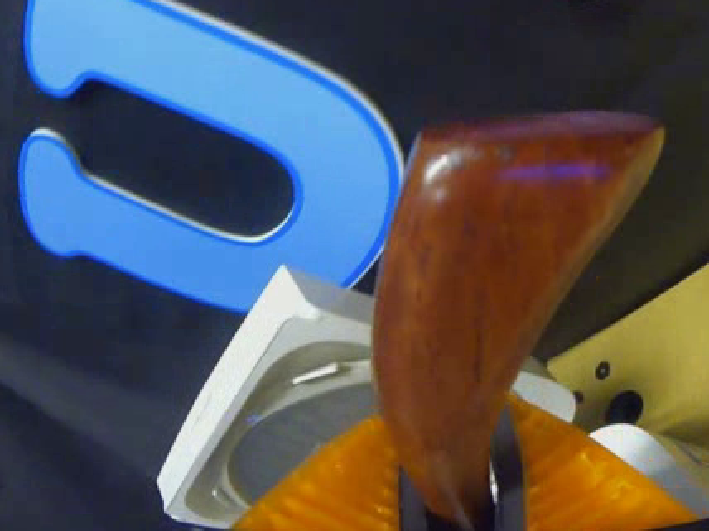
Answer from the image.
> the depth at the point at (280, 187)? Roughly is fine.
359 millimeters.
> How far back from the lens is the point at (573, 310)? Roughly is fine.
557 millimeters.
> Nearer to camera: the point at (497, 490), or the point at (128, 110)?
The point at (497, 490).
